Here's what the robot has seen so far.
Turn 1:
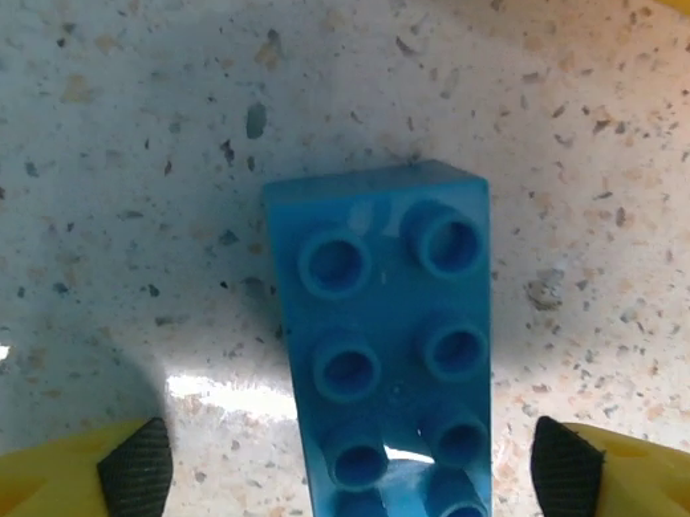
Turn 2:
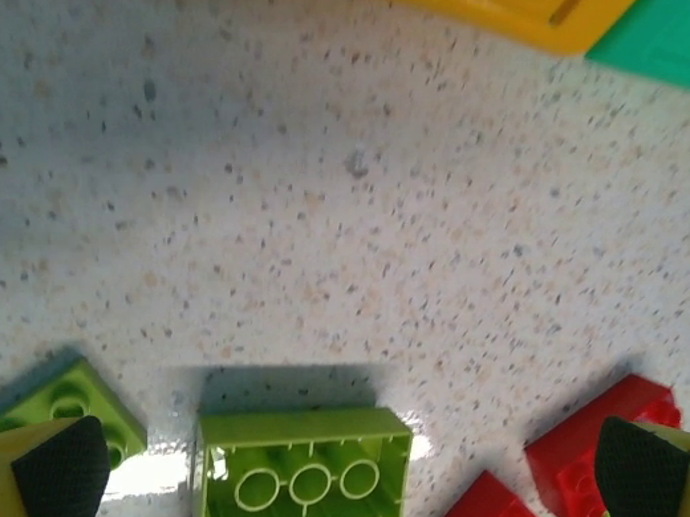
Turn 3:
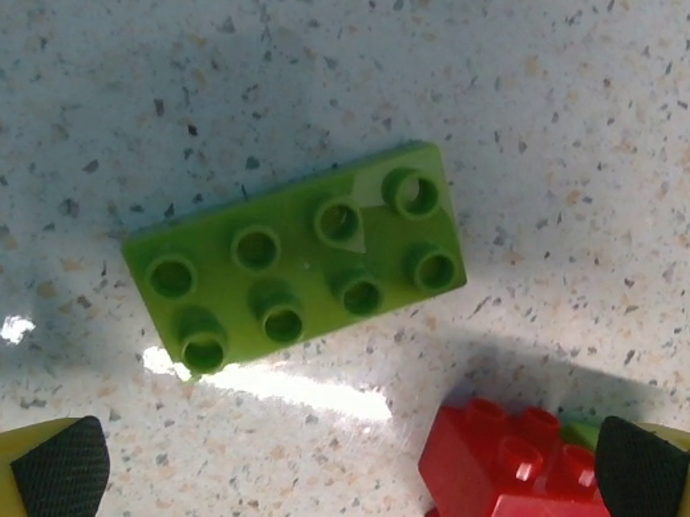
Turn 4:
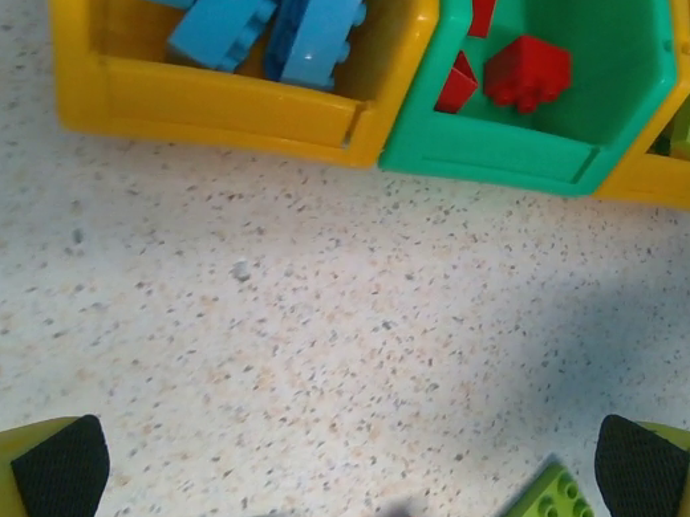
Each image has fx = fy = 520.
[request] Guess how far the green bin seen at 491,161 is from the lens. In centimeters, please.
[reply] 23 cm
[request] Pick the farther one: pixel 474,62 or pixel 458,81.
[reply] Pixel 474,62
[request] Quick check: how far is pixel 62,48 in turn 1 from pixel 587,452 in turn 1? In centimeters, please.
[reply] 10 cm
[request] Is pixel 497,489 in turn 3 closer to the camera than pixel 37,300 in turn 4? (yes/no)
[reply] Yes
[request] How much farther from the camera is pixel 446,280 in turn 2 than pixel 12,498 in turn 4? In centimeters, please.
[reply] 12 cm
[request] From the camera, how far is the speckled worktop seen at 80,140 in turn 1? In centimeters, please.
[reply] 8 cm
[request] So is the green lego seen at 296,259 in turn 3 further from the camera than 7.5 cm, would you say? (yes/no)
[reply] Yes
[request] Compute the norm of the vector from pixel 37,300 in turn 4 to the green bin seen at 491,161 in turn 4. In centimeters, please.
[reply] 19 cm
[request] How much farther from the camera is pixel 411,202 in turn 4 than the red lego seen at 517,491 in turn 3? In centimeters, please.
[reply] 15 cm
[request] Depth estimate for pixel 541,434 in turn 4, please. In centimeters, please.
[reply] 27 cm
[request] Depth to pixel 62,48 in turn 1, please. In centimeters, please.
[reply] 7 cm
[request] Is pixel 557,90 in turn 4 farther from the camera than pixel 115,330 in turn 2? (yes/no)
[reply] Yes
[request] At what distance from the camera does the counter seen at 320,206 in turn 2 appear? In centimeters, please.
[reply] 16 cm
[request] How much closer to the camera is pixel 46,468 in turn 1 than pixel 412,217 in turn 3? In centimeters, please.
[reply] 3 cm
